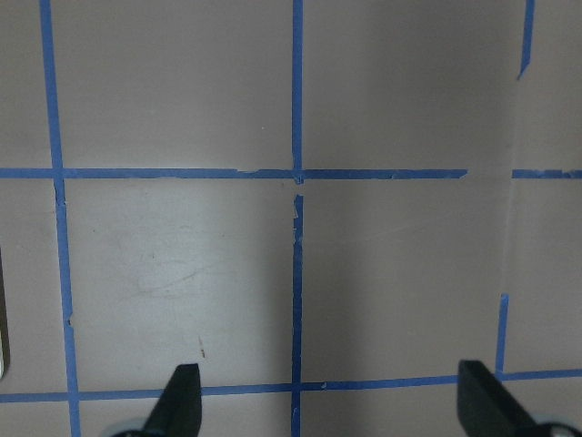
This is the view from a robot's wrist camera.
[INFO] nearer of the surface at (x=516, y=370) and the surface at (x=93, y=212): surface at (x=93, y=212)
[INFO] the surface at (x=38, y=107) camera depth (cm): 41
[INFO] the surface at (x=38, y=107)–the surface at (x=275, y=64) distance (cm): 23
